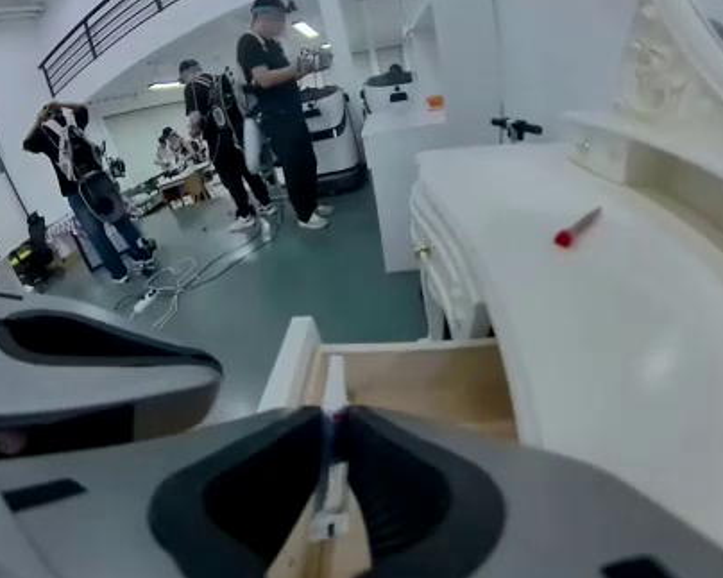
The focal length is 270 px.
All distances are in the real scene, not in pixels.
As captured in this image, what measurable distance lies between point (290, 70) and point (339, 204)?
1271mm

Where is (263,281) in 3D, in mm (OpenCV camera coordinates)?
(-627, -42, 1674)

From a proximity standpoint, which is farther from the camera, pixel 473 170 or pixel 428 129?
pixel 428 129

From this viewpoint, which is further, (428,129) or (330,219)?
(330,219)

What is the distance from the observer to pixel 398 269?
1.515 m

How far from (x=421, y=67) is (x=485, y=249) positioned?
65.38 inches

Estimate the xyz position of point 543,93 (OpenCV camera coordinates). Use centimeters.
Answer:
(56.7, -57.8, 63.1)

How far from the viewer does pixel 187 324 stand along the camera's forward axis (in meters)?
1.458

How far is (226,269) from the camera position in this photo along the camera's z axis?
1.872 meters

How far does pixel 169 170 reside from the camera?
3232 mm

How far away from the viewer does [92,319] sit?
0.088 m

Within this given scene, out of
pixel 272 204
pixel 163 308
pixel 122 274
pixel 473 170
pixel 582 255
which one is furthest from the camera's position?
pixel 272 204

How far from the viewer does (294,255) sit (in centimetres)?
187.3

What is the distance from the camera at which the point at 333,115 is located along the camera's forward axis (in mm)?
2274

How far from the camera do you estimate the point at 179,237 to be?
2.592m

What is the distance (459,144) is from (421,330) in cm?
82.2

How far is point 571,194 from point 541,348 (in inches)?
11.55
